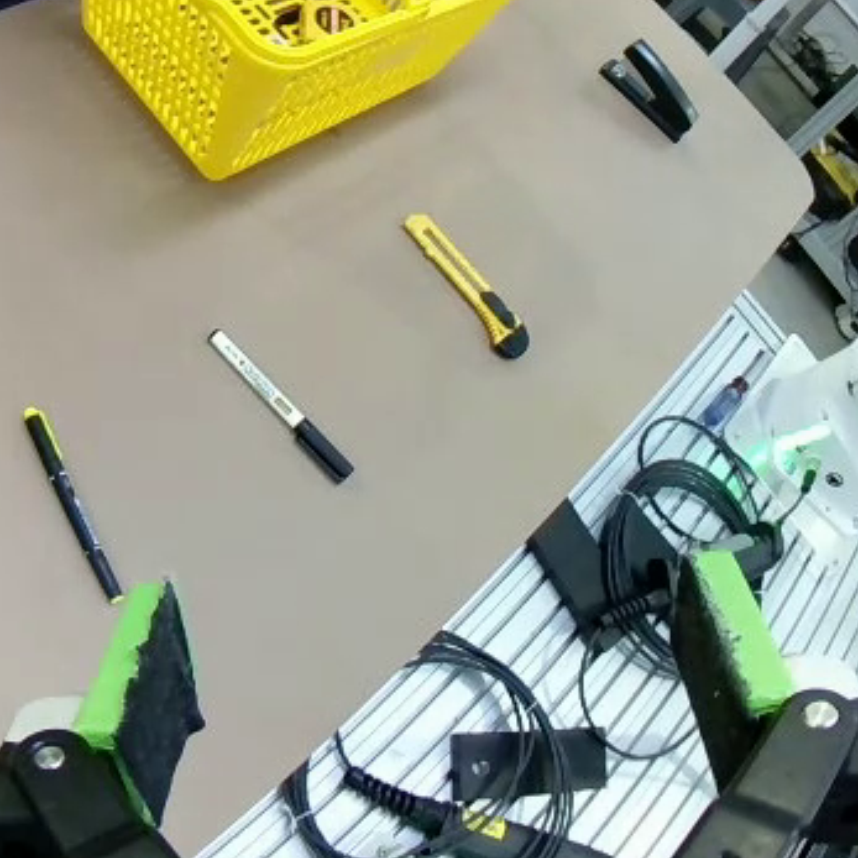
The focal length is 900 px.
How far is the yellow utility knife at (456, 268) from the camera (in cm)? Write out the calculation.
Actual span ≈ 14.3 cm
Edge pixels: (416, 215), (520, 353)
Apparent span = √((520 - 416)² + (353 - 215)²) = 173 px
Depth = focal length · actual span / apparent span = 900 · 14.3 / 173 = 74.4 cm
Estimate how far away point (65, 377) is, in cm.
56.8
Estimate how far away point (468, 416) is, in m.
0.677
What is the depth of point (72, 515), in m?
0.520
